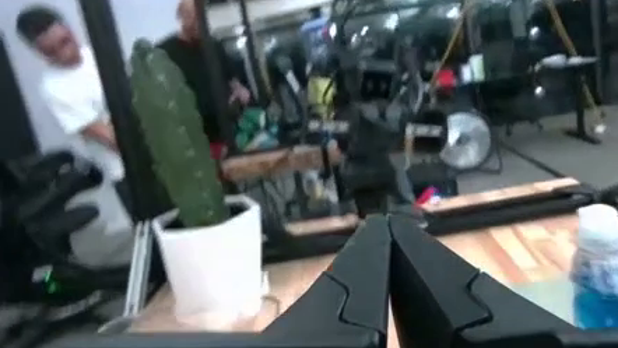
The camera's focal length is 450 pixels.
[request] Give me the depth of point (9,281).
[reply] 81.9 centimetres
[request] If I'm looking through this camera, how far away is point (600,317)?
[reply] 30.3 centimetres
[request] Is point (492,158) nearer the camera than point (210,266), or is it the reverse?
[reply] Point (210,266)
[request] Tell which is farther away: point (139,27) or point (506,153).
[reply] Point (506,153)
